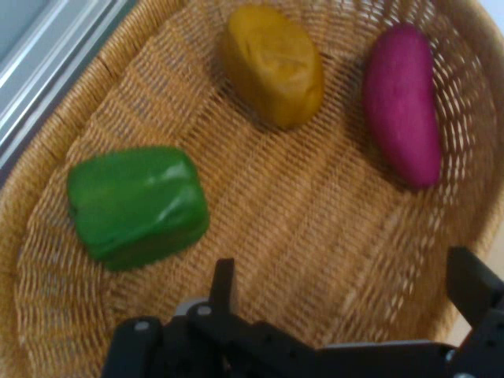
what is distance of the magenta sweet potato located at (x=402, y=103) to the camera
[centimeters] No need to be exact. 31 centimeters
gripper aperture needed for the green pepper? [centimeters] No need to be exact. 8 centimeters
Looking at the brown potato located at (x=274, y=64), how wide is it? [centimeters] No need to be exact. 9 centimeters
how long is the magenta sweet potato located at (x=402, y=103) actually, not in the image
[centimeters] No need to be exact. 11 centimeters
